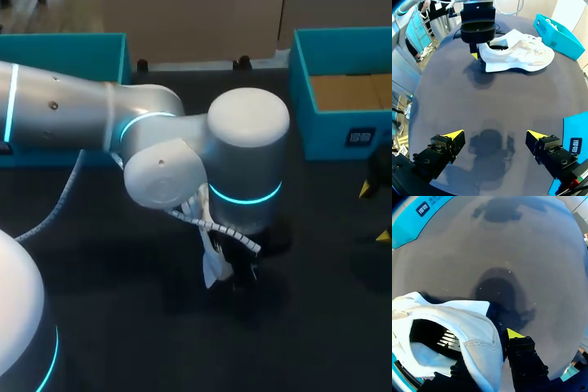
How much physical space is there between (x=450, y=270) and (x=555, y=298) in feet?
0.727

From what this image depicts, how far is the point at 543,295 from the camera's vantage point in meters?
0.145

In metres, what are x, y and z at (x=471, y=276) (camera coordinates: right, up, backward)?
(-0.034, 0.031, -0.154)

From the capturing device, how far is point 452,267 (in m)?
0.156

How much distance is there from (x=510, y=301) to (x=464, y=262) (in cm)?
11.4

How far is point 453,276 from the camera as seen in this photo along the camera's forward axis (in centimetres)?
15.6

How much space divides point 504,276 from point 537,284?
2.63 inches

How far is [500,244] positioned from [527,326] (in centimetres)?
17.0

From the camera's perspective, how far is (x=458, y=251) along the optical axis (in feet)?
0.515

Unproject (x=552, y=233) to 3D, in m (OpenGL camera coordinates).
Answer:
(0.165, 0.171, -0.147)

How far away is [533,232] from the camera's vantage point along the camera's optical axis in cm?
15.0

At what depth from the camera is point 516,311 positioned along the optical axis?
0.148 meters

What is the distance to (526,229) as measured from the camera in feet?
0.496

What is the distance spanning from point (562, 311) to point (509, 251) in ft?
0.578

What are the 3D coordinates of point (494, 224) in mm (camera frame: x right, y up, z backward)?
(5, 165, -155)

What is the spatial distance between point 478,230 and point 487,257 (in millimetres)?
78

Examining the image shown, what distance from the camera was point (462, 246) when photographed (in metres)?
0.157

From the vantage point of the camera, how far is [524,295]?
14.8 cm
